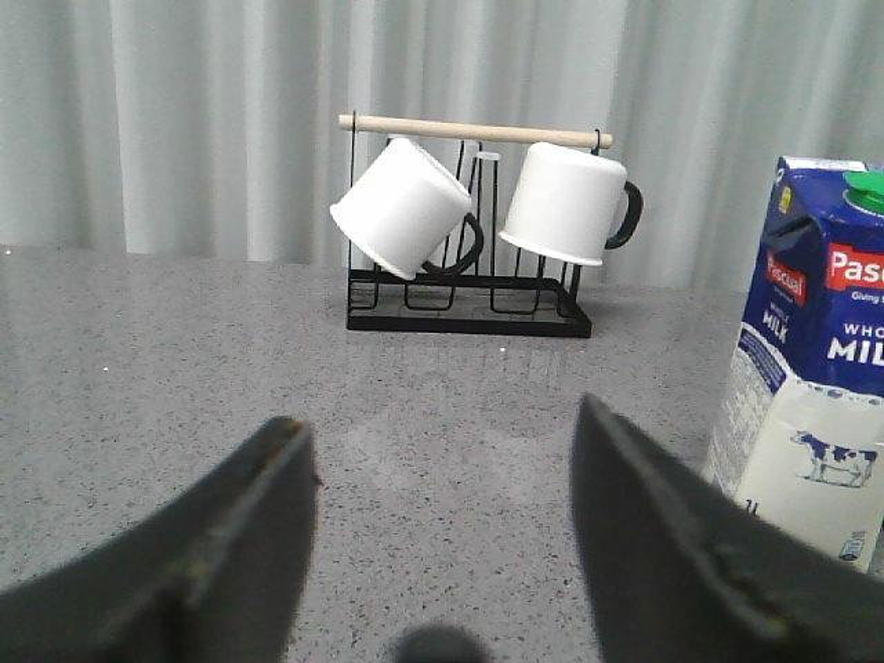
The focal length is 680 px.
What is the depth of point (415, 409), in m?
0.48
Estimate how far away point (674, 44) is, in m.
0.74
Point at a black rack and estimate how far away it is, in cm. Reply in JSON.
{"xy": [479, 303], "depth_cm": 69.3}
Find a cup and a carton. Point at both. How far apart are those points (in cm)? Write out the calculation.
Cup: pixel (569, 189), depth ≈ 55.4 cm
Carton: pixel (796, 449), depth ≈ 33.4 cm
Offset in the image plane ≈ 17.7 cm
Depth offset = 55.4 - 33.4 = 22.0 cm
Total distance = √(offset in the image plane² + depth offset²) = √(17.7² + 22.0²) = 28.2 cm
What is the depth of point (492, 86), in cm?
72.7
